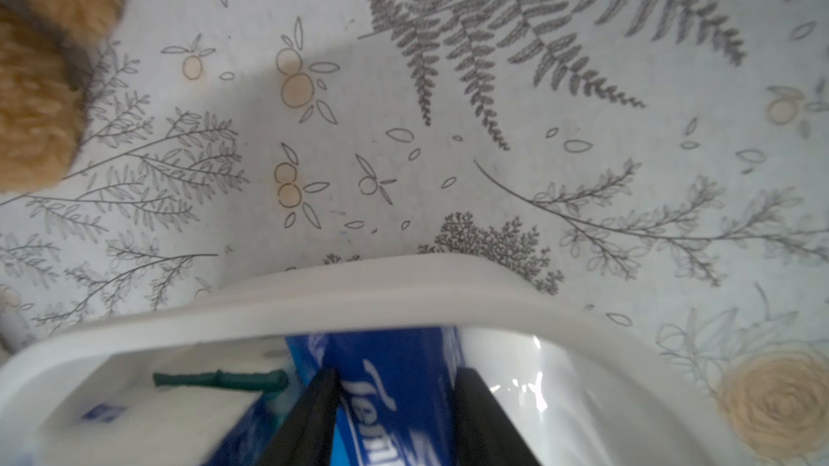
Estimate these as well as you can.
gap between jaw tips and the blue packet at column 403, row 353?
Approx. 26mm
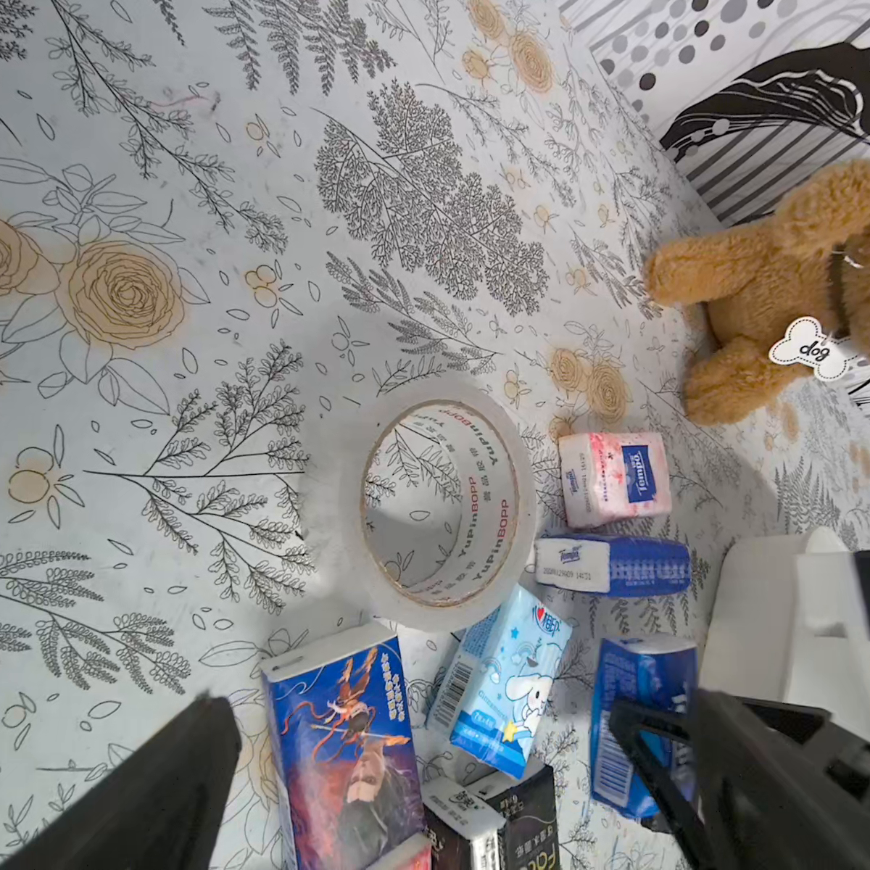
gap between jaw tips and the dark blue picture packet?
Approx. 110mm
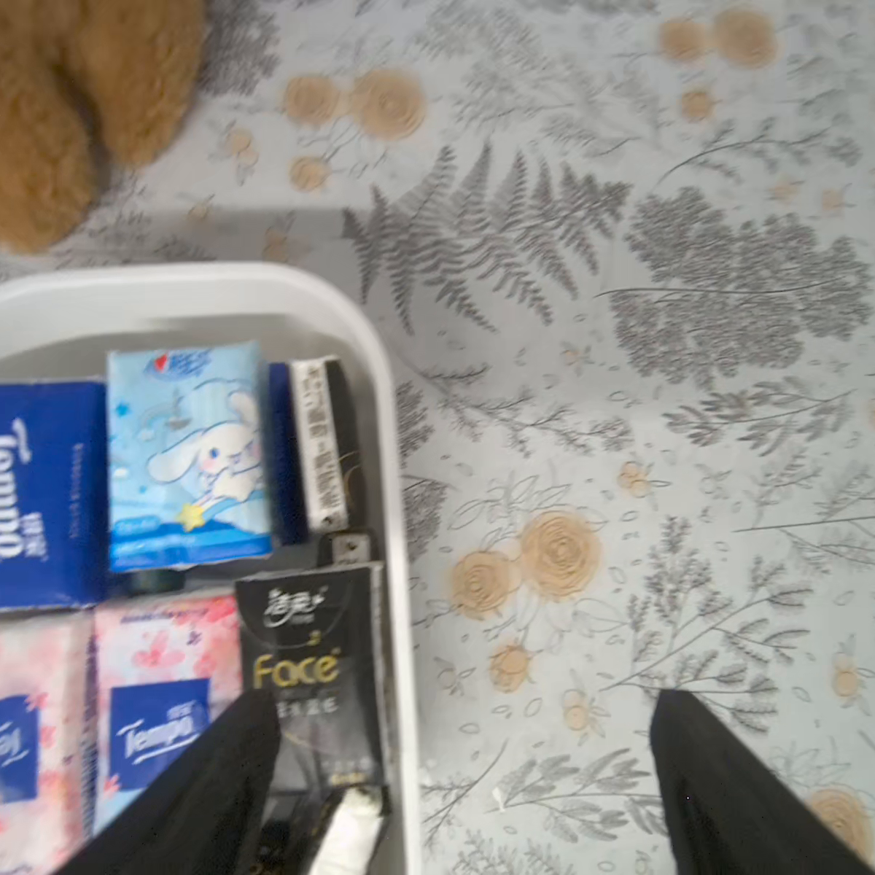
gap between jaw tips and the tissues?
Approx. 165mm
